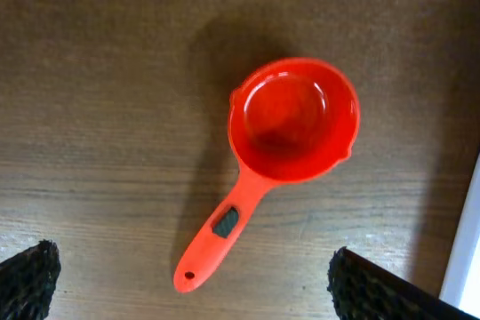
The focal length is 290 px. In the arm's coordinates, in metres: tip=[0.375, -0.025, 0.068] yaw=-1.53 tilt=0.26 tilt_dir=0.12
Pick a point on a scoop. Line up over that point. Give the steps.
Scoop: at (294, 103)
Where the gripper would land: (200, 193)
Gap right in the picture ≈ 0.048 m
Gap up in the picture ≈ 0.052 m
Picture right, in the arm's axes = (cos(yaw), sin(yaw)) = (cos(-1.53), sin(-1.53)) = (0.041, -0.999)
Picture up, in the arm's axes = (-sin(yaw), cos(yaw)) = (0.999, 0.041)
Move = gap right × picture right + gap up × picture up = 0.048 × (0.041, -0.999) + 0.052 × (0.999, 0.041) = (0.054, -0.046) m
Goal = tip + move = (0.375, -0.025) + (0.054, -0.046) = (0.429, -0.071) m
Distance to move = √(0.054² + (-0.046)²) = 0.071 m
Lined up already (within 0.02 m)? 0.071 ≥ 0.02, so no
